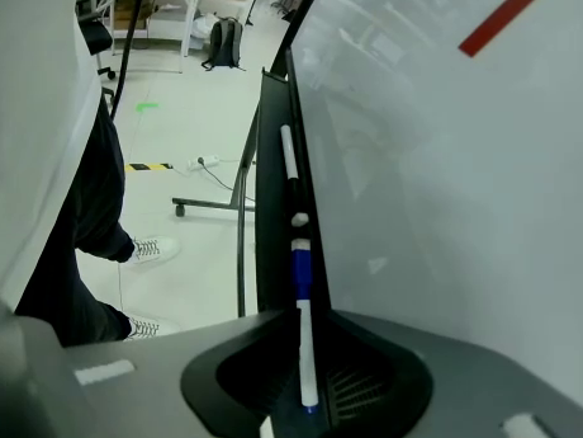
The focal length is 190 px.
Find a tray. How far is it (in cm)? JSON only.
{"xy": [274, 258], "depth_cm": 13.5}
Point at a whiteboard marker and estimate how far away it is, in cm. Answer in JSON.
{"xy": [307, 342], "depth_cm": 10.7}
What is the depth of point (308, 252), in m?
0.14
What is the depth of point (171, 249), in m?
0.70
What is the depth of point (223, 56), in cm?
125.9
